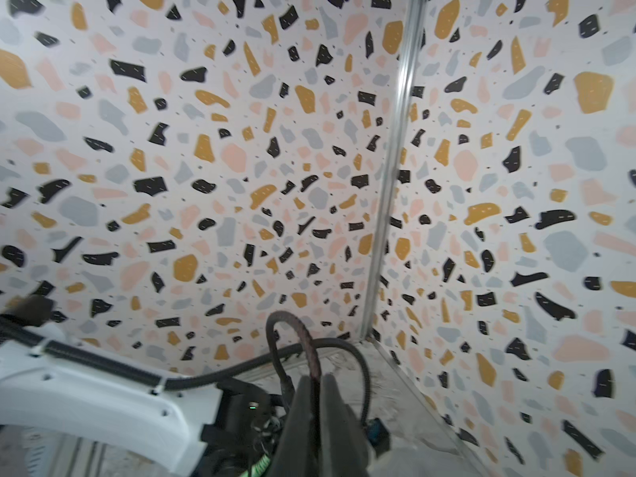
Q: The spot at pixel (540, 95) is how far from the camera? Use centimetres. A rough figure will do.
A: Somewhere near 45 centimetres.
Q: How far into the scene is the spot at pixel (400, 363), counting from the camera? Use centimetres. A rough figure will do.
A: 81 centimetres from the camera.
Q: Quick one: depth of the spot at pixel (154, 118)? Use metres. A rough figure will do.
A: I'd estimate 0.52 metres.
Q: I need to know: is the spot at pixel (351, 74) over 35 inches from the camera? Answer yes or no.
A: no
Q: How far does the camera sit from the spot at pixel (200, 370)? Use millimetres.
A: I'd estimate 729 millimetres.
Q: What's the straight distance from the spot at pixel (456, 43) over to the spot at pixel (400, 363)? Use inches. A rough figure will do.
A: Around 31 inches.
